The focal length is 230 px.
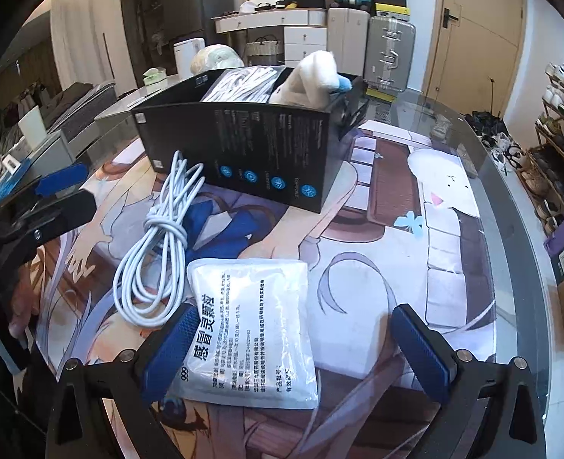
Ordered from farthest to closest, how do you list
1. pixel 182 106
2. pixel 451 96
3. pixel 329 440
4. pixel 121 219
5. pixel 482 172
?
pixel 451 96 > pixel 482 172 > pixel 121 219 > pixel 182 106 > pixel 329 440

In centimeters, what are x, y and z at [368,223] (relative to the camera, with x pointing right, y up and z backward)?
(6.0, 0.4, -15.4)

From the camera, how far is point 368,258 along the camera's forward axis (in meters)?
0.136

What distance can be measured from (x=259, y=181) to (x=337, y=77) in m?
0.090

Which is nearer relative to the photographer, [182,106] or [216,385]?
[216,385]

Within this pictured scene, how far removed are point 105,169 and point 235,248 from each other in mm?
245

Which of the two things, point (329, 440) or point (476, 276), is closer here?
point (329, 440)

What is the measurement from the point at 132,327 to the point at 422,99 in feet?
2.022

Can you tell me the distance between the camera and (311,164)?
5.22 inches

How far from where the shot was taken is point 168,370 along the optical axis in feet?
0.236

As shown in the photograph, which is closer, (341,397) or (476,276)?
(341,397)

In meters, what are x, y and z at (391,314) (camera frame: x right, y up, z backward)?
(0.060, -0.046, -0.112)

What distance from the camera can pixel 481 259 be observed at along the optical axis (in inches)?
5.04

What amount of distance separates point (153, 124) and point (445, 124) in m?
0.430

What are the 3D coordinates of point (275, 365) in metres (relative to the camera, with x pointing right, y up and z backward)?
(-0.004, -0.061, -0.093)

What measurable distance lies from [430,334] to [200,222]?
0.156 m

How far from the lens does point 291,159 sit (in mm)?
136

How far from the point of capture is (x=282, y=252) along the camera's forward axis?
14.2cm

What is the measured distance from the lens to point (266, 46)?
5.080ft

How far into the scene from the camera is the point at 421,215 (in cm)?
15.8

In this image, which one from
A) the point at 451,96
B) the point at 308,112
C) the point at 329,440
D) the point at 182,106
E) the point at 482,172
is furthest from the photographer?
the point at 451,96

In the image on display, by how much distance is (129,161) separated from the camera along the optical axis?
0.238m

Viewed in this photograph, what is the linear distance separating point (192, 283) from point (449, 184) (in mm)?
239
